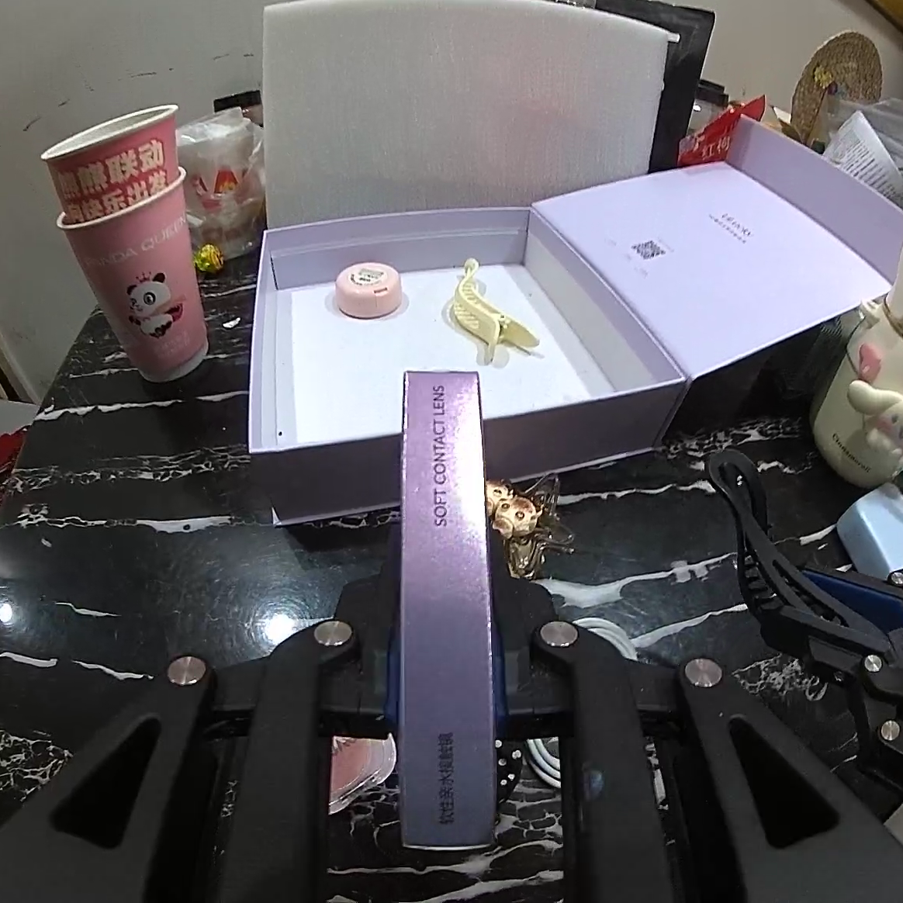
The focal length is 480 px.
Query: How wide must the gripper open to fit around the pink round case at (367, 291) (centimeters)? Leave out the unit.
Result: 5.0
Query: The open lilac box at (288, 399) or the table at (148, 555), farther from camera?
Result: open lilac box
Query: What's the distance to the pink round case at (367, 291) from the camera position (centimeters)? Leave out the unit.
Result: 32.8
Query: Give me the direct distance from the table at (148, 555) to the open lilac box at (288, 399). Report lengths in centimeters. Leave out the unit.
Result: 12.6
